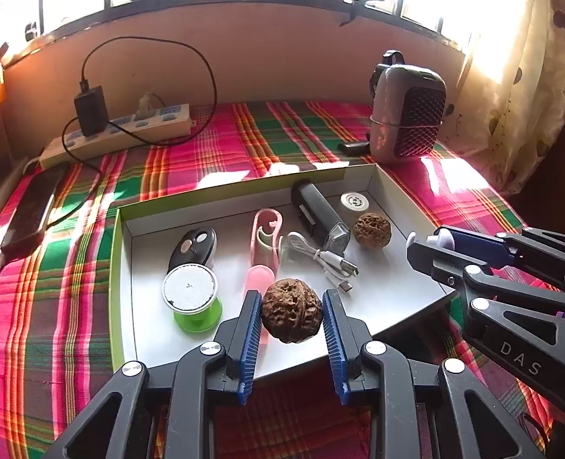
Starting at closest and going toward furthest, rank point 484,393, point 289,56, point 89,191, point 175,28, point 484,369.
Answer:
point 484,393
point 484,369
point 89,191
point 175,28
point 289,56

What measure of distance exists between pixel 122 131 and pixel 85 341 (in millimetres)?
283

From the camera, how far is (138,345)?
14.1 cm

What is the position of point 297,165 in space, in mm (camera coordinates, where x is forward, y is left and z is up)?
(295, -17, 73)

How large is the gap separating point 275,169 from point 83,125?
0.973ft

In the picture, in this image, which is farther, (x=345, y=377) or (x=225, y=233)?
(x=225, y=233)

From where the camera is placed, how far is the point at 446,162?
359mm

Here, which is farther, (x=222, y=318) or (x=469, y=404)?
(x=222, y=318)

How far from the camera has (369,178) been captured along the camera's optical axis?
25.6 centimetres

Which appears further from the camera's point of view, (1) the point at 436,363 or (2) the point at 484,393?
(1) the point at 436,363

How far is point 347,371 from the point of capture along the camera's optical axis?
2.73 inches

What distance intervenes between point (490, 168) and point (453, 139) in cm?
15.1

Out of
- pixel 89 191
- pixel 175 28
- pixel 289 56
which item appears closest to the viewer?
pixel 89 191

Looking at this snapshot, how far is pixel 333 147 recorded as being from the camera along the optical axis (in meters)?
0.34

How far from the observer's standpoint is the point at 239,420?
12.0cm

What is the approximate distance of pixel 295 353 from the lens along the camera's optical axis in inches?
5.97

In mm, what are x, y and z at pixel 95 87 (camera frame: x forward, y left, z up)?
(269, 274, 205)

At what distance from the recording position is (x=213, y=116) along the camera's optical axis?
1.286ft

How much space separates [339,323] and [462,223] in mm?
250

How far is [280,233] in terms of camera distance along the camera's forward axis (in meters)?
0.20

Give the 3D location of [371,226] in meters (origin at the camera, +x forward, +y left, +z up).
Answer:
(0.199, -0.070, 0.002)

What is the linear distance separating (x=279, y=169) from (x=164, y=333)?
201 millimetres

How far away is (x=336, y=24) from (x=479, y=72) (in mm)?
428
